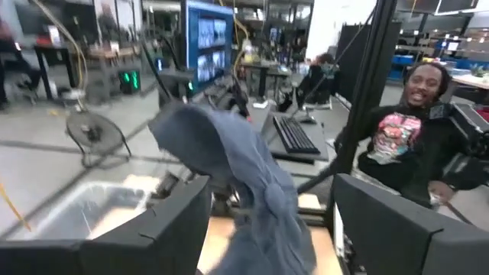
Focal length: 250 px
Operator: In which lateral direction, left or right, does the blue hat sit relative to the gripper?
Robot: left
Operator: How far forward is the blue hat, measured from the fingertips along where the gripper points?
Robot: 94 millimeters
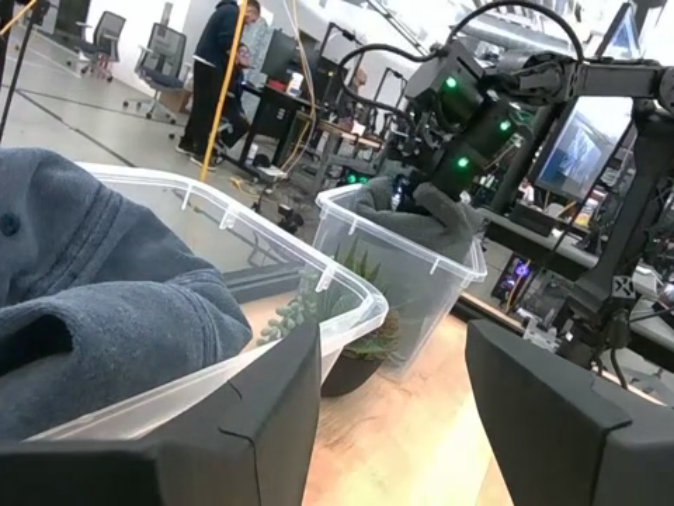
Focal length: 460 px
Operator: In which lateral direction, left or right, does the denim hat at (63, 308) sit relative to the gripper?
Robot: left
